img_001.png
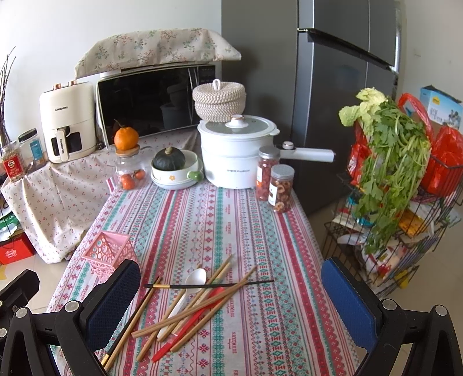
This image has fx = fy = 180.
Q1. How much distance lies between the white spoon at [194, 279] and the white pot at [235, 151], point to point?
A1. 345 millimetres

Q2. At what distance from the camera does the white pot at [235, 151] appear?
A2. 568 millimetres

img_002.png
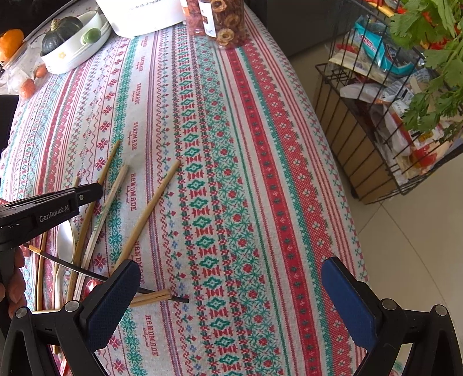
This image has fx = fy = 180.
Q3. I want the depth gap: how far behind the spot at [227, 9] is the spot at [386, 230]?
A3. 262 millimetres

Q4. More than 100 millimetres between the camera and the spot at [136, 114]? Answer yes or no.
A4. yes

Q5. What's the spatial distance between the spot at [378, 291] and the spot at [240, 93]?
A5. 555 millimetres

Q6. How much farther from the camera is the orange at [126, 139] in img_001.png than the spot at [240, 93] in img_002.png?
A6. 363 millimetres

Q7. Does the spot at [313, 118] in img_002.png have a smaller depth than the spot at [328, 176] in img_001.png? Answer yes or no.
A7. yes

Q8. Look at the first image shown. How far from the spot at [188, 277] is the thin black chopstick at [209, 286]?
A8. 46 millimetres

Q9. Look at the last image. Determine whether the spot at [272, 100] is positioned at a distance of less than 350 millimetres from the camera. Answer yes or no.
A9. yes

